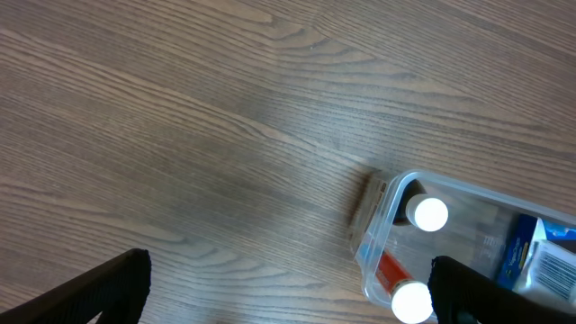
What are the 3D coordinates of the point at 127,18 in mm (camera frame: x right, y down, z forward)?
(-184, -164, 329)

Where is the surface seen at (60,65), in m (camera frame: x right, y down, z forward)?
(-0.260, -0.111, 0.329)

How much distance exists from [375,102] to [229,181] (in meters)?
0.20

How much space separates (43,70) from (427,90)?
1.477ft

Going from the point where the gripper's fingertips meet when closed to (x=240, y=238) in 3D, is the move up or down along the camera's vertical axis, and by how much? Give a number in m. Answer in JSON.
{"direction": "down", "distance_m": 0.058}

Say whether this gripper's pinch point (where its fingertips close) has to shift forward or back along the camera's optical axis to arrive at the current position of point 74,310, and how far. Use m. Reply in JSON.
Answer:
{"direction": "back", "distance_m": 0.032}

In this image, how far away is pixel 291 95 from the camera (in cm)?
34.7

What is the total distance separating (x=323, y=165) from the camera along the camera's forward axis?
1.167ft

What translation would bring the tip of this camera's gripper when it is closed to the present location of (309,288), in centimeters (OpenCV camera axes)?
(2.6, 12.4, 27.2)

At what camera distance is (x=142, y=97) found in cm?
33.7

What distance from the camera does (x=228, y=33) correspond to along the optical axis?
13.26 inches

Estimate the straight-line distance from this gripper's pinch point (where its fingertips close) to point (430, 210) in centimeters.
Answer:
19.4

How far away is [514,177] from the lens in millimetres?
372

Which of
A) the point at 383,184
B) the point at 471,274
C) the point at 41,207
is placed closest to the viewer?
the point at 471,274

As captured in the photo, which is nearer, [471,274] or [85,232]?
[471,274]

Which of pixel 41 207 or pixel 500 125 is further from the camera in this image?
pixel 500 125

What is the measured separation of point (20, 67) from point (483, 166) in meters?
0.56

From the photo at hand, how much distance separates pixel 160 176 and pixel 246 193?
103 millimetres

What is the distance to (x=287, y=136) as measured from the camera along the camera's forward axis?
0.35m

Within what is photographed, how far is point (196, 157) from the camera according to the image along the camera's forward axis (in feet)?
1.14

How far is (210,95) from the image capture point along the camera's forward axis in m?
0.34

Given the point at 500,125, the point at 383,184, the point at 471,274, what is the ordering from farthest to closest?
the point at 500,125
the point at 383,184
the point at 471,274

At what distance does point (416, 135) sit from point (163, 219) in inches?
12.76

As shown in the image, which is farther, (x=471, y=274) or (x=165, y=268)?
(x=165, y=268)

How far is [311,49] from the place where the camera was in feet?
1.13

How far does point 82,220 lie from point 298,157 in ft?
0.88

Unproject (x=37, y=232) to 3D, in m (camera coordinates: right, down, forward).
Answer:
(-0.298, 0.083, 0.343)
